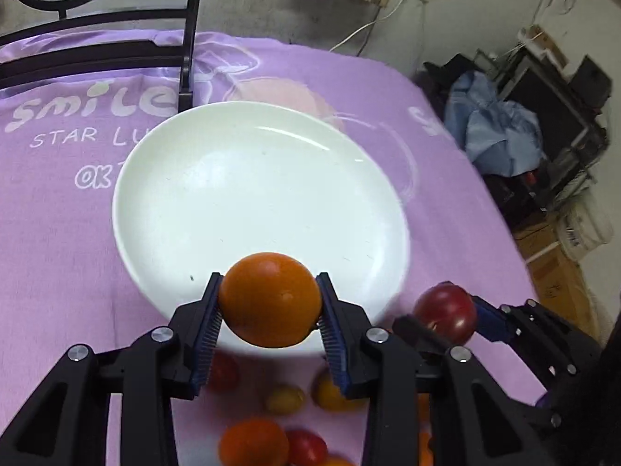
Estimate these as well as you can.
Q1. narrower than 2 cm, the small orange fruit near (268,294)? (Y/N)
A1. N

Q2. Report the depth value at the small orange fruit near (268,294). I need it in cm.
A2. Maybe 9 cm.

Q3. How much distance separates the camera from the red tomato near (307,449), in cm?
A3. Estimated at 13 cm.

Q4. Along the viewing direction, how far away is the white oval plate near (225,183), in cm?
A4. Looks like 26 cm.

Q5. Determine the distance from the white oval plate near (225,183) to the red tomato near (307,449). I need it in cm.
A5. Estimated: 23 cm.

